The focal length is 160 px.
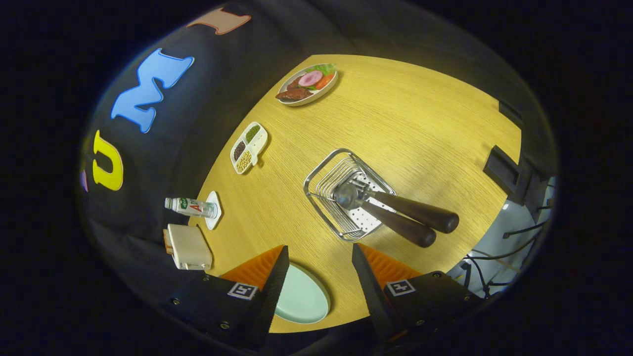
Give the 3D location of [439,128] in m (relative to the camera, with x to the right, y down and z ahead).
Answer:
(0.198, -0.106, 0.199)

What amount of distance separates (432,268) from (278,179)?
1.129 feet

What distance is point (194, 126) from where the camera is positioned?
1.330 feet

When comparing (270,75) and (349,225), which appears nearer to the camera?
(349,225)

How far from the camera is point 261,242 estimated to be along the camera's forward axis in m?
0.324

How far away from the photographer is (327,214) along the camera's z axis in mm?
262

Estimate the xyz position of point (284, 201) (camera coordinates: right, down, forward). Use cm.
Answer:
(-7.2, 4.1, 32.0)

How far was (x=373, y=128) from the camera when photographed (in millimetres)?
262

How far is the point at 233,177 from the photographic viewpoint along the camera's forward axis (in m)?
0.444

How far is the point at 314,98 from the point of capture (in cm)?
34.2

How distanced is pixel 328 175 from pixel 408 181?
13.5cm

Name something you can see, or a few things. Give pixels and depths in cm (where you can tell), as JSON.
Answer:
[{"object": "yellow wooden table", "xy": [420, 123], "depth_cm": 21.8}, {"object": "dark-handled spoon", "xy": [400, 228], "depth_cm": 9.6}, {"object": "pale green plate", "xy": [304, 299], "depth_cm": 23.1}, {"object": "silver wire cutlery holder", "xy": [326, 170]}]

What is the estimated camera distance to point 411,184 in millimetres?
210

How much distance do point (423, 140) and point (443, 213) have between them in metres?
0.198

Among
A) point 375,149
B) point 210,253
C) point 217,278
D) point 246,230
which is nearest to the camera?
point 217,278

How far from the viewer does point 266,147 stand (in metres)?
0.394

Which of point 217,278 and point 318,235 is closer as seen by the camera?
point 217,278

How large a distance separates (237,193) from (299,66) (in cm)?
56.6
